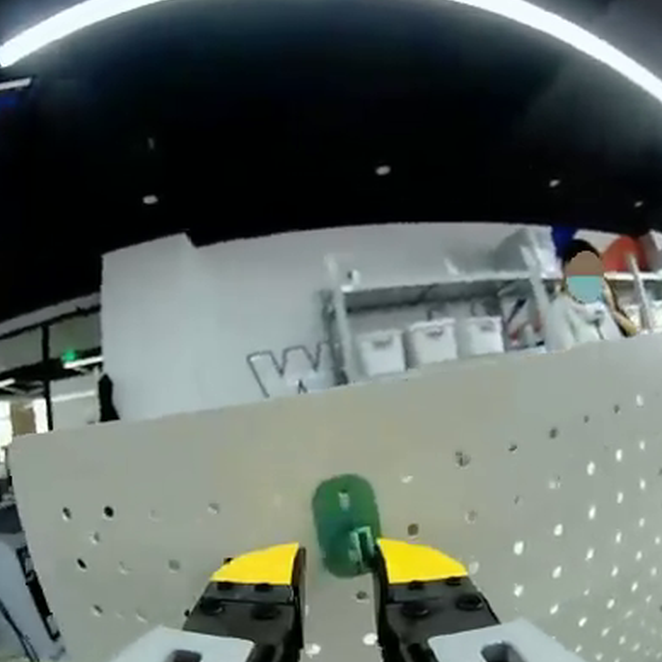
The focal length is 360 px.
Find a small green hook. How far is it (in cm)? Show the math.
Location: (340, 521)
Edges: (316, 531), (379, 521)
Apparent size = √((379 − 316)² + (531 − 521)²) = 64 px
Actual size ≈ 2.5 cm
Distance = focal length × actual size / apparent size = 360 × 2.5 / 64 = 14.1 cm
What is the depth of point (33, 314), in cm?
284.9
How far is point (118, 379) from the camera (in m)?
2.30
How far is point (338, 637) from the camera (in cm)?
13.1
